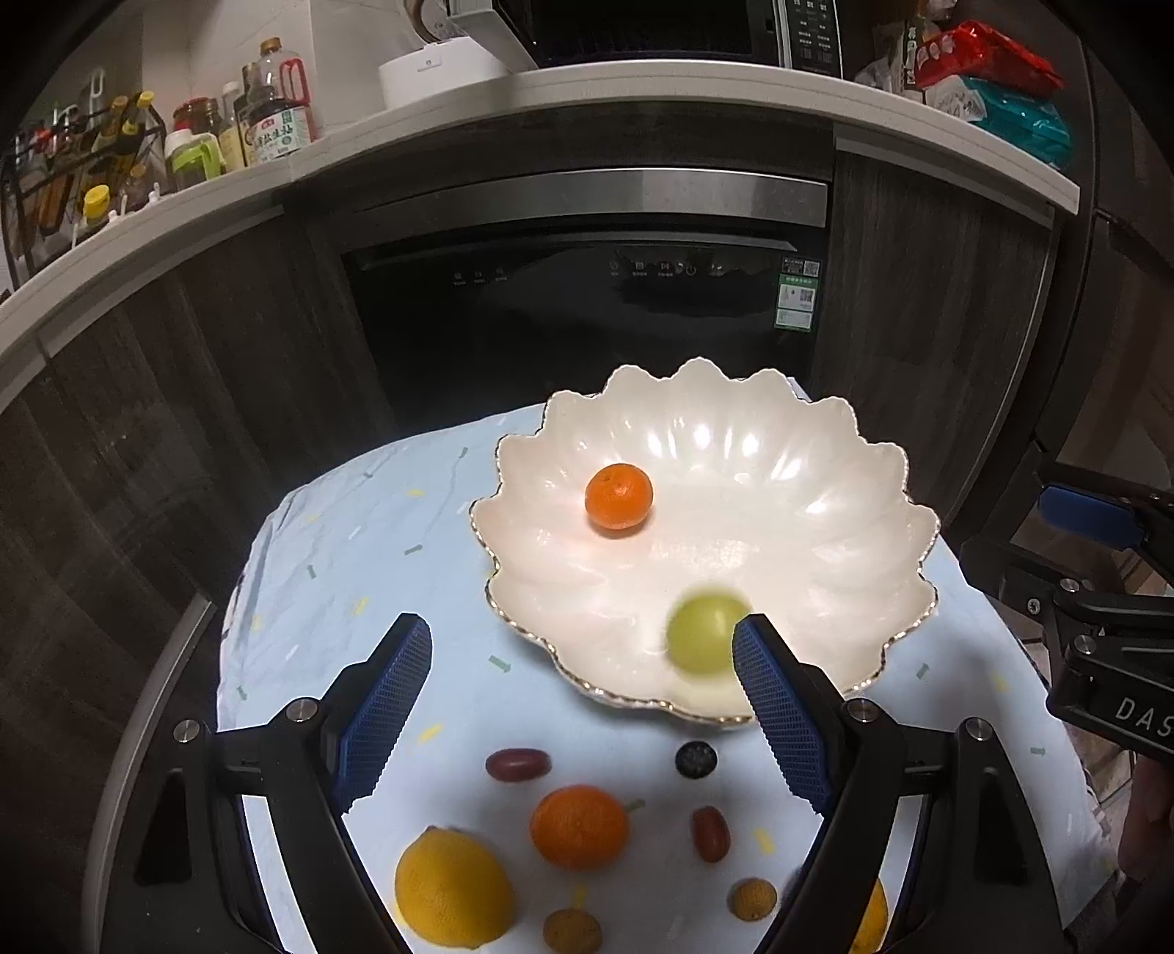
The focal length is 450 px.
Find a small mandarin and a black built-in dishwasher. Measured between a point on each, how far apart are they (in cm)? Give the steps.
Small mandarin: pixel (618, 497), depth ≈ 28.6 cm
Black built-in dishwasher: pixel (588, 316), depth ≈ 49.5 cm
Gap across the image ≈ 21.3 cm
Depth gap = 49.5 - 28.6 = 20.9 cm
Distance = √(gap across the image² + depth gap²) = √(21.3² + 20.9²) = 29.8 cm
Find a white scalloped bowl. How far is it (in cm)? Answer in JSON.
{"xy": [778, 470], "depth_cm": 32.8}
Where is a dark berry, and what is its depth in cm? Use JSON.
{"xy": [695, 758], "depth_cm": 19.6}
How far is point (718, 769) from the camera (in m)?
0.20
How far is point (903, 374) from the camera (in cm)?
43.6
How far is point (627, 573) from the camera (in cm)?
28.9
